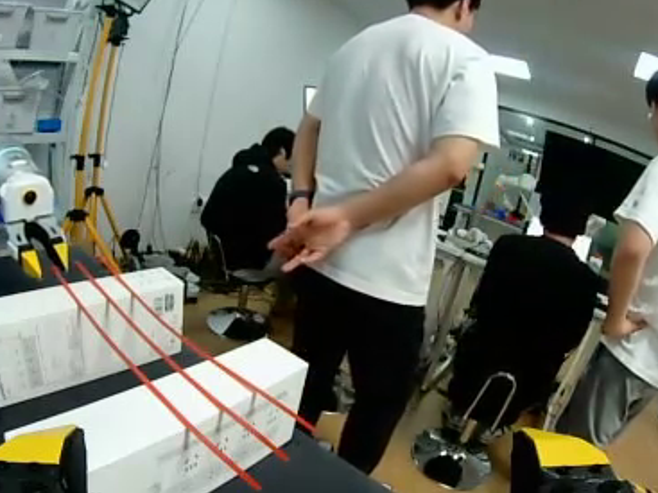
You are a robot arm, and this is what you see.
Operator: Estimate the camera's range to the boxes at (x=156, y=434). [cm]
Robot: 22 cm.
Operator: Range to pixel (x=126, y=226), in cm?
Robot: 252 cm.
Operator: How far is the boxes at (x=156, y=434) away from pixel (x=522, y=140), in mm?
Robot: 5971 mm.
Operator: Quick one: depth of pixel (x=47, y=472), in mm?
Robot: 61 mm.
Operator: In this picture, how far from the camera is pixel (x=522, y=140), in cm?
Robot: 504 cm.
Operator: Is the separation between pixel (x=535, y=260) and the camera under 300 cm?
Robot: Yes.
